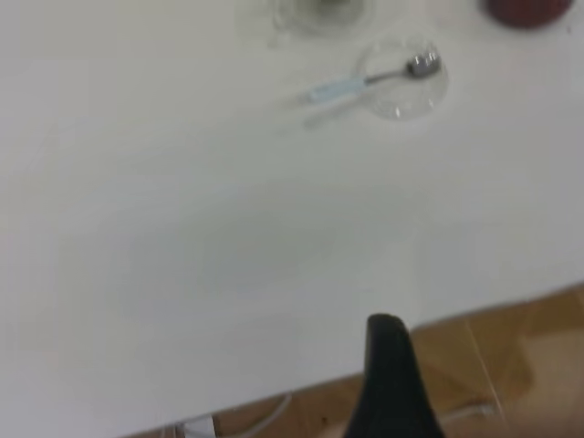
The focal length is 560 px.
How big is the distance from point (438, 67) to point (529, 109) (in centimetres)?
9.2

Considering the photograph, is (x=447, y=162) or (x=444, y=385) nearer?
(x=447, y=162)

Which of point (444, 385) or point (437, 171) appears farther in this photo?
point (444, 385)

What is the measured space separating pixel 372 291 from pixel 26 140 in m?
0.347

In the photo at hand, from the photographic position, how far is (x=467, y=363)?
1210 mm

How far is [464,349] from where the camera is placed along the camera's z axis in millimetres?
1219

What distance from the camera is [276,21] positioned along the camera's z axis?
1.847 feet

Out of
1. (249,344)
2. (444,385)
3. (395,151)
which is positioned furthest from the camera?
(444,385)

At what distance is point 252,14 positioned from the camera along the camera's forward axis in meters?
0.567

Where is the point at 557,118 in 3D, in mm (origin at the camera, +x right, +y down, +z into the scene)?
(238, -99, 518)

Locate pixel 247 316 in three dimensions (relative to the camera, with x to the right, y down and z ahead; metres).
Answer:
(-0.042, 0.075, 0.462)

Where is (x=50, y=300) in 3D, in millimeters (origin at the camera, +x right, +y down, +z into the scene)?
(-206, 63, 471)

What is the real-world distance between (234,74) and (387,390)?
48.9 centimetres

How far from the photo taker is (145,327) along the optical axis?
0.461 m

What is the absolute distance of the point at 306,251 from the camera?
480mm

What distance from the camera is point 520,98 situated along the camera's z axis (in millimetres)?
526

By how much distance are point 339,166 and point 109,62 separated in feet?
0.822

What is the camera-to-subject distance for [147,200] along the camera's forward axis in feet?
1.642

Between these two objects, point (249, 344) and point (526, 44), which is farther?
point (526, 44)

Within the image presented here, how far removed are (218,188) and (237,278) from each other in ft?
0.284

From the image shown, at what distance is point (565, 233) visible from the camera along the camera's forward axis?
1.571ft

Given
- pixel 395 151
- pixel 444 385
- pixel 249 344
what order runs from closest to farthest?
pixel 249 344 < pixel 395 151 < pixel 444 385

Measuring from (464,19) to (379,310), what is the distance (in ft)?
1.006
